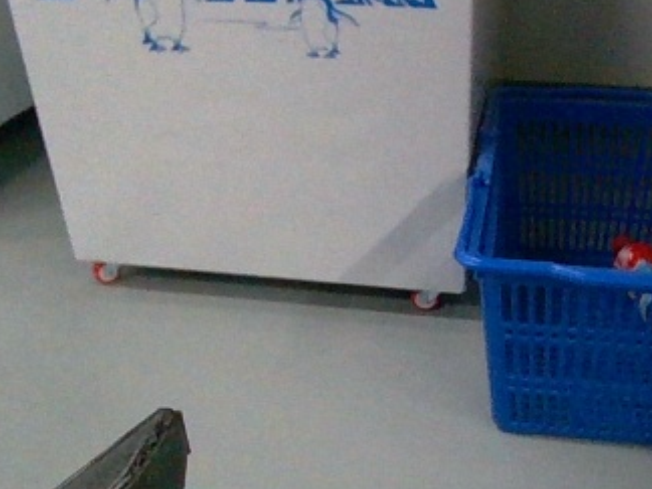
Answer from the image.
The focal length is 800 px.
Weighing point 429,248 against point 401,1 for camera distance, the nearer is point 401,1.
The camera sees point 578,463 at a depth of 0.831 m.
In camera coordinates, point 622,218 has a depth of 1.056 m.
